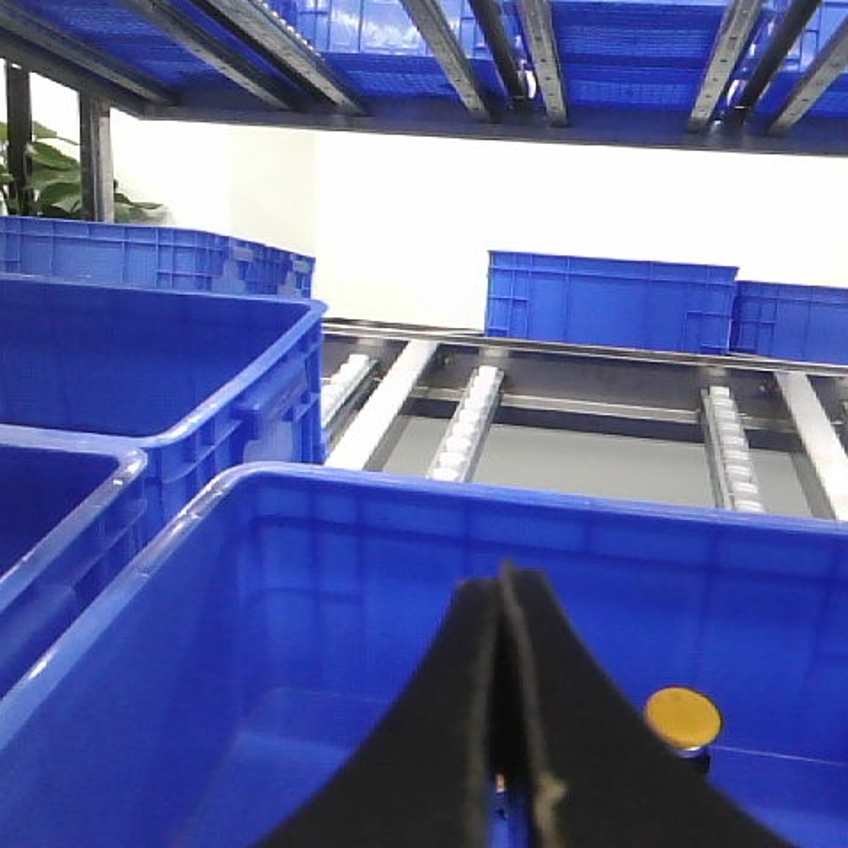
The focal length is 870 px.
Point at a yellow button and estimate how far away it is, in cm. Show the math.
Pixel: (685, 715)
Opposite edges: (658, 690), (710, 742)
Size in pixels = sqrt((710 - 658)^2 + (742 - 690)^2) = 74 px
True size ≈ 3.7 cm
Depth = focal length * true size / size in pixels = 870 * 3.7 / 74 = 43.5 cm
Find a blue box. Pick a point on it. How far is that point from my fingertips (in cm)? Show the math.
Where the fingertips would meet: at (506, 641), depth ≈ 11.7 cm
Blue box: at (557, 298), depth ≈ 150.9 cm
Ahead = object depth - fingertip depth = 150.9 - 11.7 = 139.2 cm
Right of the fingertips ≈ 12.4 cm
Down from the fingertips ≈ -21.0 cm
Distance = sqrt(ahead^2 + right^2 + down^2) = sqrt(139.2^2 + 12.4^2 + (-21.0)^2) = 141.3 cm
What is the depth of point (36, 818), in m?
0.34
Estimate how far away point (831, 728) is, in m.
0.52
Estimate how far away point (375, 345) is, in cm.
118.6
